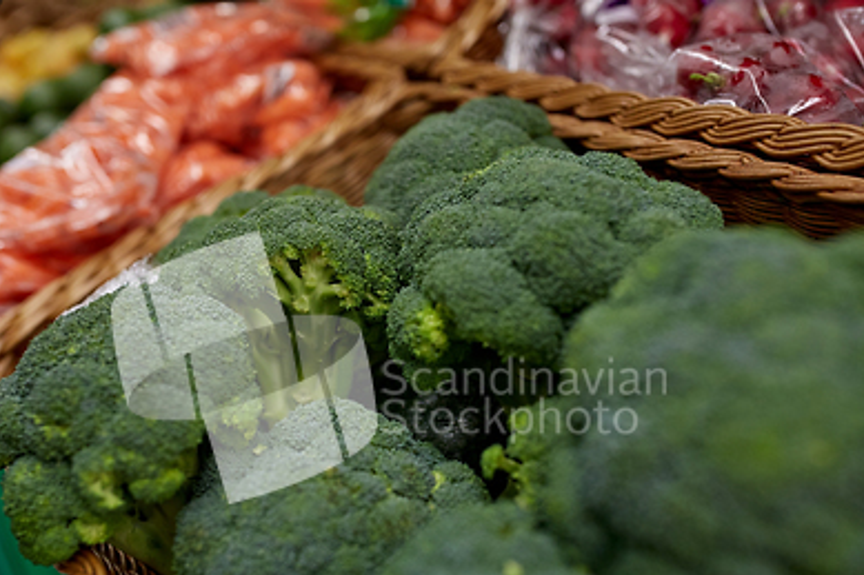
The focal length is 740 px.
> How far does the orange plastic bag at (256,101) lie from the point of view of this shot? A rough figure will do. Say it as you would aloud.
twenty-six inches
